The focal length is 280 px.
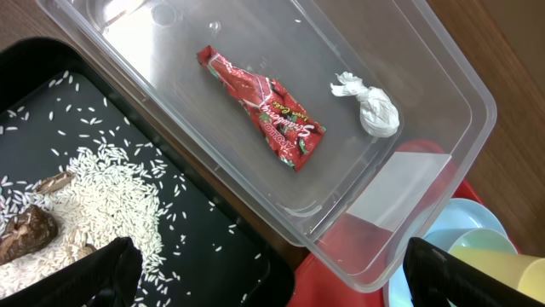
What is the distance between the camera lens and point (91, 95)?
0.740 feet

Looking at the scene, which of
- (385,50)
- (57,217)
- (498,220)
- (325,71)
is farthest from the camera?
(498,220)

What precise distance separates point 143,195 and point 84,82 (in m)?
0.105

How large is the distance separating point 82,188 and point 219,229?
117 millimetres

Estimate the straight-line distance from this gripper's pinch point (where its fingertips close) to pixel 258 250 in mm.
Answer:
176

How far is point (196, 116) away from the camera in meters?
0.250

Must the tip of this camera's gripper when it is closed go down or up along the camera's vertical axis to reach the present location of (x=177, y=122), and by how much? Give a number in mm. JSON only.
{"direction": "up", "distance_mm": 51}

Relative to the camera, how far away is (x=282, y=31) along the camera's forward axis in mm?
278

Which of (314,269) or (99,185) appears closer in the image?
(99,185)

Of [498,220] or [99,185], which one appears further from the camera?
[498,220]

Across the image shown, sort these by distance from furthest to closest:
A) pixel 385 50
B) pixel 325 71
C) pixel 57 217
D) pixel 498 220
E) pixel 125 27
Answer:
pixel 498 220 > pixel 325 71 > pixel 385 50 > pixel 125 27 > pixel 57 217

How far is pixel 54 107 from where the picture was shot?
21.8 cm

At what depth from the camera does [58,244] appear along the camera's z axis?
0.211 m

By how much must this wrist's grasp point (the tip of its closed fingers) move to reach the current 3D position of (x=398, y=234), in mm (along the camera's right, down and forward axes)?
(92, 24, 103)

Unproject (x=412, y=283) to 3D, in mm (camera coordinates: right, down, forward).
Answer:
(46, 42, 90)

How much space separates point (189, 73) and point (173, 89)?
0.067ft

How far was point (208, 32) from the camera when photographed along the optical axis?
0.257 metres

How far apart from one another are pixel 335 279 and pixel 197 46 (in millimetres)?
265

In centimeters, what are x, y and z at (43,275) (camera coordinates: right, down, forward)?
(-17.3, 9.1, 20.7)

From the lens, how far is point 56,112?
218 millimetres

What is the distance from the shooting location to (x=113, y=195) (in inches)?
8.91

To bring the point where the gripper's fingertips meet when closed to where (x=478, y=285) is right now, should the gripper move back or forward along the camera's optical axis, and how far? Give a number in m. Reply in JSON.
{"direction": "back", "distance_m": 0.033}

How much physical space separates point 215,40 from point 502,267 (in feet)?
1.102

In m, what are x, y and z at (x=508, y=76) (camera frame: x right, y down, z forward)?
(0.326, -0.107, 0.377)

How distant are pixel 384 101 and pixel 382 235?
0.132 m

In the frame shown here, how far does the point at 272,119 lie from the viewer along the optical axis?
0.837 ft

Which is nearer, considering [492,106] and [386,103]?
[492,106]
